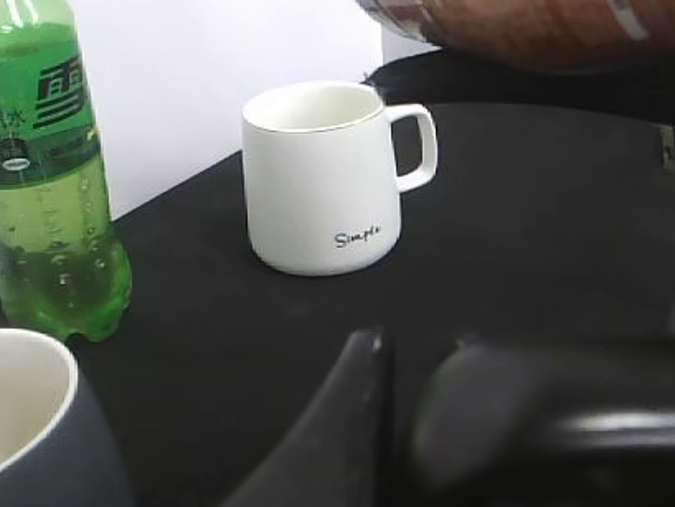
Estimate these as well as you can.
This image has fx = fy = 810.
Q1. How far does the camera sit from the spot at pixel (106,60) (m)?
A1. The camera is 0.514 m from the spot at pixel (106,60).

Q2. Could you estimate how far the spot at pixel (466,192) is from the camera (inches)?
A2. 21.1 in from the camera.

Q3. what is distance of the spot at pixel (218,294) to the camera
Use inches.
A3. Somewhere near 18.0 in.

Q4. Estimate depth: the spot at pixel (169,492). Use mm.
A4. 335 mm.

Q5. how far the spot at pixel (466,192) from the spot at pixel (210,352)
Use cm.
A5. Roughly 21.3 cm.

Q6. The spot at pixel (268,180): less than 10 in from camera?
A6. No

